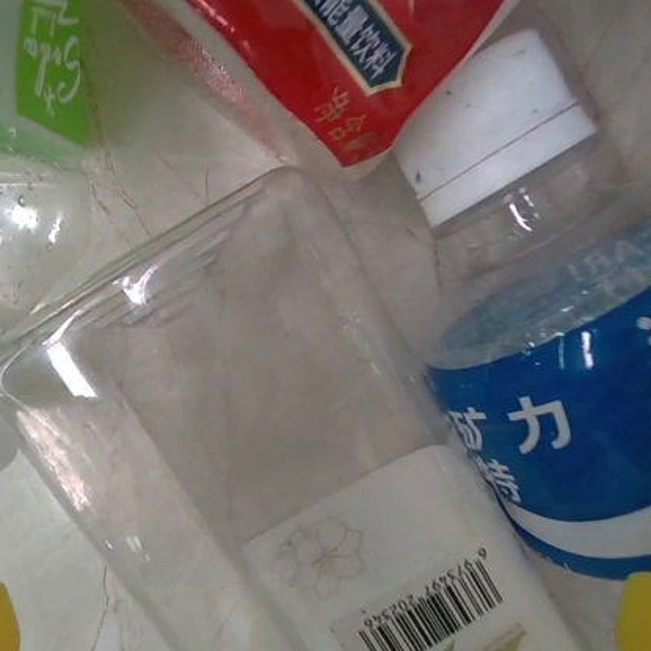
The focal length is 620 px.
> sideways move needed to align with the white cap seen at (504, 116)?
right: 2.9 centimetres
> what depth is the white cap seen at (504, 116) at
9.3 centimetres
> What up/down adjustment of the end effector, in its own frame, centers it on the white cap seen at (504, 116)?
up: 6.7 centimetres
